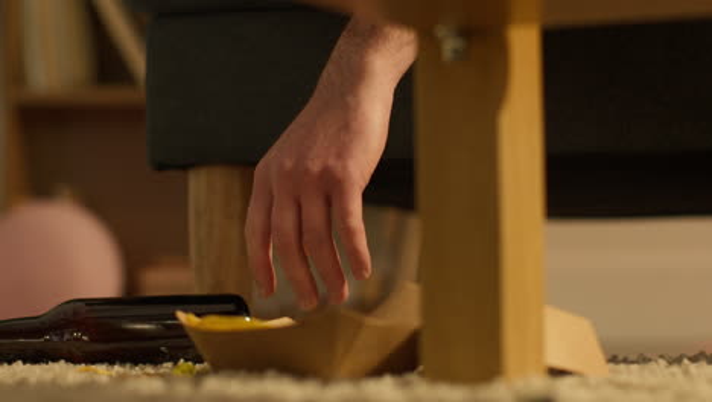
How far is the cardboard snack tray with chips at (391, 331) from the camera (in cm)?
134.8
